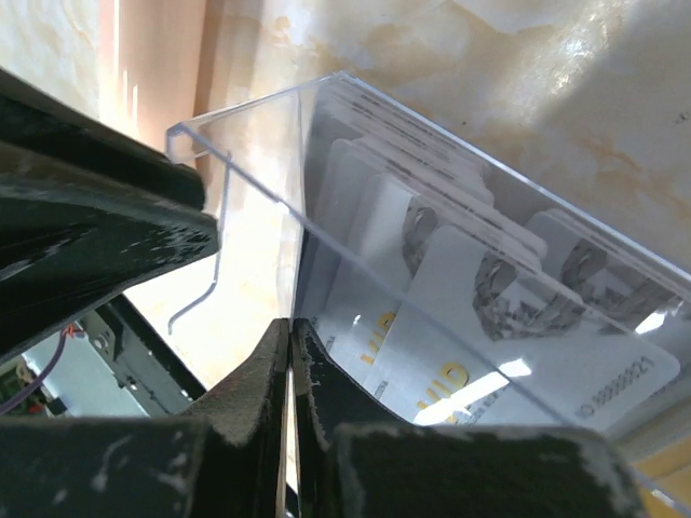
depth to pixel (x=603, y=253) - 11.9 cm.
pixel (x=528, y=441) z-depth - 3.4 cm.
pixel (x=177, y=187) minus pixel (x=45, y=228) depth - 3.3 cm.
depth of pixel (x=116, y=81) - 15.5 cm.
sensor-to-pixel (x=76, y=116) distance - 10.9 cm.
